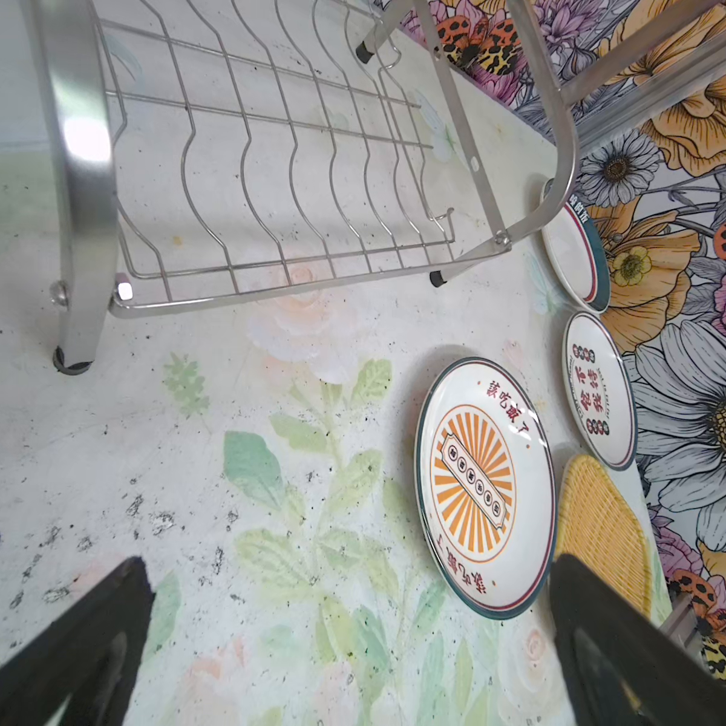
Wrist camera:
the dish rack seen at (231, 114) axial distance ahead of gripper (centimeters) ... 27
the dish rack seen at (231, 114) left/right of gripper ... left
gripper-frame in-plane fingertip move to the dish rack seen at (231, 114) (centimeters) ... 9 left and 10 up
